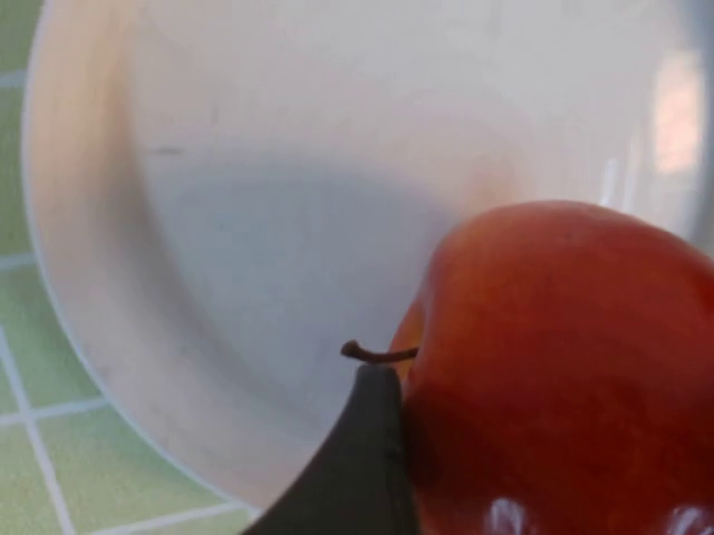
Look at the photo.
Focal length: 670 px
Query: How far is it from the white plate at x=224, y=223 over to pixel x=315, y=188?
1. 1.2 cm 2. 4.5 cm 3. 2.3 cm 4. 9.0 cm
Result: 3
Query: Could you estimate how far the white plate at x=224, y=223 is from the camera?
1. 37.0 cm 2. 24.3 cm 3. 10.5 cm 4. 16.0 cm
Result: 4
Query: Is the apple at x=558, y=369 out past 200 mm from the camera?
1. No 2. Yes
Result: 1
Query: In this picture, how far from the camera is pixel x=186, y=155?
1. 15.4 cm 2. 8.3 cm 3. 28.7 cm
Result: 1
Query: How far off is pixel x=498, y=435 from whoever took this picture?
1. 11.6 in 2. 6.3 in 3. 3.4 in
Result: 3
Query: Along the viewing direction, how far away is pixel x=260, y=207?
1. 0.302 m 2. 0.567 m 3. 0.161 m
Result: 3
